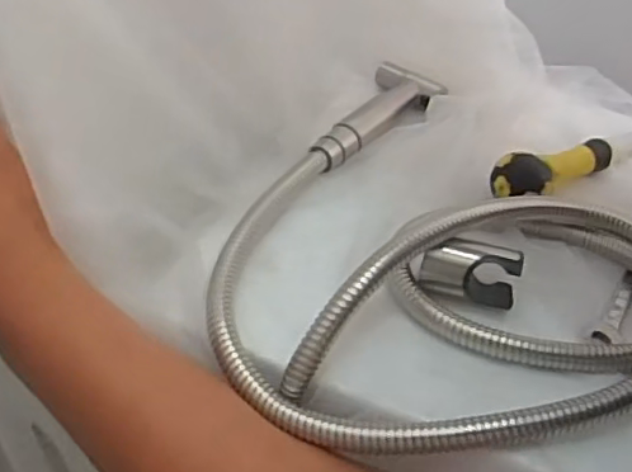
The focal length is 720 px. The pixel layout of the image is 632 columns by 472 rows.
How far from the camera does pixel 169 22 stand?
14.08 inches

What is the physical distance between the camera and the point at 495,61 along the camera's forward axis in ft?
1.635

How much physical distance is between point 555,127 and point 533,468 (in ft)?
0.923

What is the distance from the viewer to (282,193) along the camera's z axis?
0.423 meters

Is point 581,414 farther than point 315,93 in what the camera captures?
No

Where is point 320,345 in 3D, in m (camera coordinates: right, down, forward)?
(0.002, 0.049, 0.324)

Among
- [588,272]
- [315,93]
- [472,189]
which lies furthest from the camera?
[315,93]

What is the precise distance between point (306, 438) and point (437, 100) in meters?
0.273

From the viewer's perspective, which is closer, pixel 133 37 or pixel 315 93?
pixel 133 37

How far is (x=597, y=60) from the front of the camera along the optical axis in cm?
80.9

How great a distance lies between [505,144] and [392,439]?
9.93 inches

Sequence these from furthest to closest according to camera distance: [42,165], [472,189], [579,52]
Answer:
[579,52]
[472,189]
[42,165]

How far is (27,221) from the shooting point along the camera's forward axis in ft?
1.016

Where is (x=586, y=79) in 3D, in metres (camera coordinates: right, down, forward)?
(0.206, -0.119, 0.537)

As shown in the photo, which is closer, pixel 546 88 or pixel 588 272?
pixel 588 272

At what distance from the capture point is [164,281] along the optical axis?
0.360 m

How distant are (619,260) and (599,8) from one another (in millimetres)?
469

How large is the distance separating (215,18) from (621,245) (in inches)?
10.22

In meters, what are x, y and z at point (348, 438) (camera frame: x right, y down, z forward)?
(0.014, 0.087, 0.311)

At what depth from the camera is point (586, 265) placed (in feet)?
1.344

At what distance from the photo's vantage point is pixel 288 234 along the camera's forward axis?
0.404 meters

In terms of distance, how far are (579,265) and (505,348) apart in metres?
0.095

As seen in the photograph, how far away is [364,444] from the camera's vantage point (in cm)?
31.0
